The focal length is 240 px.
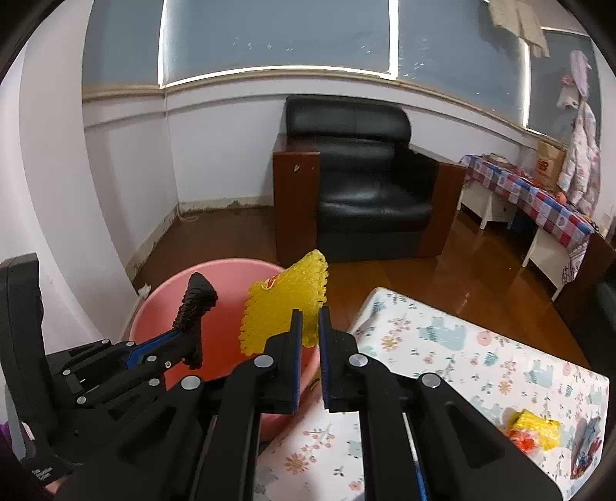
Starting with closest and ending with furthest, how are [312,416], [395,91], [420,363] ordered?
[312,416], [420,363], [395,91]

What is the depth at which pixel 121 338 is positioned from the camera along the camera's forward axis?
25.34 inches

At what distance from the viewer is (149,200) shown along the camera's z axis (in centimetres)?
122.3

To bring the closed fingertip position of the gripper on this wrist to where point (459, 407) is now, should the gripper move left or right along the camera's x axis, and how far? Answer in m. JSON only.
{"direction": "right", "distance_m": 0.043}

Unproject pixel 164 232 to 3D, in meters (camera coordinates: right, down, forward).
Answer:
(-0.998, -0.151, 1.409)

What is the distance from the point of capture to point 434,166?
0.926 m

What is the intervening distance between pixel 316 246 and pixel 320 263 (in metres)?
0.949

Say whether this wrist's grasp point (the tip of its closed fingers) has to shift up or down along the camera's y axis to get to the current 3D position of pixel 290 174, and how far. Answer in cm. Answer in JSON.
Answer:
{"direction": "up", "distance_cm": 34.4}

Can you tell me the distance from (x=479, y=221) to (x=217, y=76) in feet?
7.632

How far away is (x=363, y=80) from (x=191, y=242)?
1.524m

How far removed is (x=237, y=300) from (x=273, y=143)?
1.421m

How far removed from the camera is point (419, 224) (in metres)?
1.036

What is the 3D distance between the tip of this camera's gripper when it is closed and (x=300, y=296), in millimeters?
18

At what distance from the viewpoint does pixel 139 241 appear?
44.62 inches

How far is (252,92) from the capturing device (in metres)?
1.230

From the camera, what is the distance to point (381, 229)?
1033mm

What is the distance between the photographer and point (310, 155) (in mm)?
842

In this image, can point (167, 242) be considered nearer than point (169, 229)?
Yes

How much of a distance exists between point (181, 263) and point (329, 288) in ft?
2.611

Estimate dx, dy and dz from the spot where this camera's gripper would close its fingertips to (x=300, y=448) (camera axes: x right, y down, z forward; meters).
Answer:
(-0.009, 0.131, 0.025)

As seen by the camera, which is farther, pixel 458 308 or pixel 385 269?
pixel 385 269

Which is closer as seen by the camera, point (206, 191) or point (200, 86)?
point (200, 86)

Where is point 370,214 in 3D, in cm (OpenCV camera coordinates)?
(26.3, -17.2, 98.6)

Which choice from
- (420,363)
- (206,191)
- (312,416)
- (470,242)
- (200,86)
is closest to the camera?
(312,416)

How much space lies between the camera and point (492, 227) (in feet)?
5.337

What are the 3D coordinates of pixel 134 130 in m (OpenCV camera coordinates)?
(-0.984, -0.696, 0.921)

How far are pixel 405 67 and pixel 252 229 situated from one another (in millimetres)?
1578
